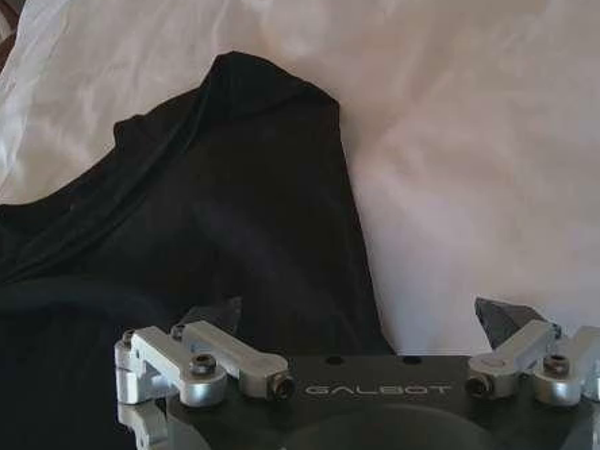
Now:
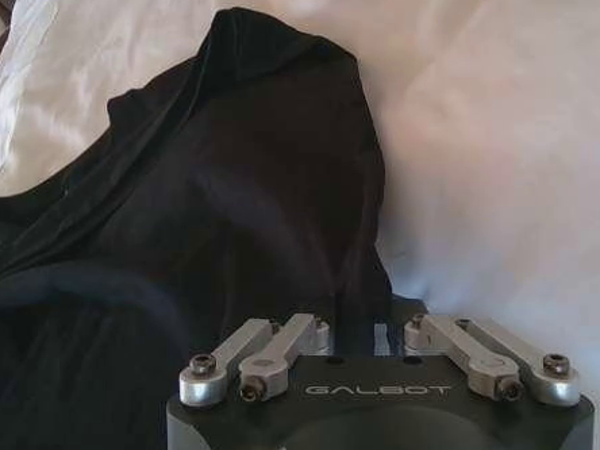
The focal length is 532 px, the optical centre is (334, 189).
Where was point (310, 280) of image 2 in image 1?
[287, 305]
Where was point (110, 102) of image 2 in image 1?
[116, 125]
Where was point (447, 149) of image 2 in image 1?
[407, 199]
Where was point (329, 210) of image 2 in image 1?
[306, 244]
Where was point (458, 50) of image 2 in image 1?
[423, 112]
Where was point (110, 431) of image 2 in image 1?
[108, 427]
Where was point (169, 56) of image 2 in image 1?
[172, 84]
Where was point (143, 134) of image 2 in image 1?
[147, 159]
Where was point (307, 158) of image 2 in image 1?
[291, 196]
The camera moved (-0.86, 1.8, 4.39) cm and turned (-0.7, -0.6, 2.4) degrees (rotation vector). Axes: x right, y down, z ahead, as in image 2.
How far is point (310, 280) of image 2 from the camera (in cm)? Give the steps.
Same point in image 1: (287, 305)
Lens distortion: small
Corrected for the turn = (287, 305) rotated by (0.7, 0.6, -2.4) degrees = (297, 300)
Disparity in y = 300 − 280 = 20 px
Pixels from centre = 300 − 189 = 111 px
Depth = (focal length × move down − pixels from centre × move ahead) / disparity = (532 × 1.8 − 111 × 4.39) / 20 = (957.6 − 487.29) / 20 = 470.31 / 20 = 23.5 cm
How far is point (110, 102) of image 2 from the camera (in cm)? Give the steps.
Same point in image 1: (116, 125)
Lens distortion: small
Corrected for the turn = (116, 125) rotated by (0.7, 0.6, -2.4) degrees = (120, 128)
Disparity in y = 128 − 102 = 26 px
Pixels from centre = 128 − 189 = -61 px
Depth = (focal length × move down − pixels from centre × move ahead) / disparity = (532 × 1.8 − (-61) × 4.39) / 26 = (957.6 − (-267.79)) / 26 = 1225.39 / 26 = 47.1 cm
